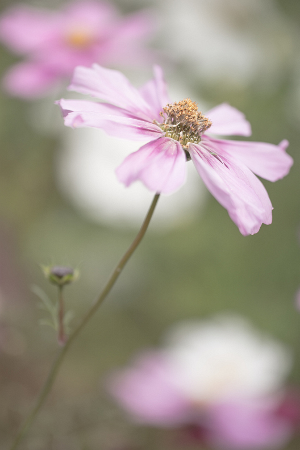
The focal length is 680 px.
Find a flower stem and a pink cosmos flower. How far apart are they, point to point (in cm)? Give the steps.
Flower stem: pixel (61, 318), depth ≈ 20.8 cm
Pink cosmos flower: pixel (179, 142), depth ≈ 21.6 cm
Gap in the image plane ≈ 6.6 cm
Depth gap = 21.6 − 20.8 = 0.8 cm
Distance = √(gap in the image plane² + depth gap²) = √(6.6² + 0.8²) = 6.6 cm
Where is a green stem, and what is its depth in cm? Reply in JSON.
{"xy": [80, 325], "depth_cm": 19.4}
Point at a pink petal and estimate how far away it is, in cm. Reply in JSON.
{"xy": [112, 123], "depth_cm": 19.6}
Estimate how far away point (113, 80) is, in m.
0.22
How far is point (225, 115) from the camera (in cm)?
24.9
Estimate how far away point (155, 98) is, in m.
0.25
